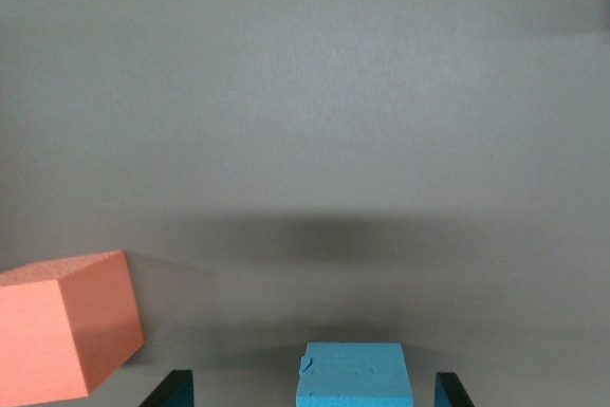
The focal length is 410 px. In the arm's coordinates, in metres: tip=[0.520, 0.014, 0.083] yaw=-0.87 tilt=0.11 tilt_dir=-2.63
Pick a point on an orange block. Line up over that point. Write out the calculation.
Orange block: pixel (69, 312)
Going straight down, the gripper lands at: (328, 297)
Gap right in the picture ≈ -0.124 m
Gap up in the picture ≈ 0.016 m, ignoring height (the point only appears below the landing spot because of the viewpoint)
Picture right, in the arm's axes = (cos(yaw), sin(yaw)) = (cos(-0.87), sin(-0.87)) = (0.645, -0.764)
Picture up, in the arm's axes = (-sin(yaw), cos(yaw)) = (0.764, 0.645)
Move = gap right · picture right + gap up · picture up = -0.124 · (0.645, -0.764) + 0.016 · (0.764, 0.645) = (-0.068, 0.105) m
New position = tip + move = (0.520, 0.014) + (-0.068, 0.105) = (0.452, 0.119) m
Length of the move = √((-0.068)² + 0.105²) = 0.125 m
Lined up to begin with (within 0.02 m)? 0.125 ≥ 0.02, so no
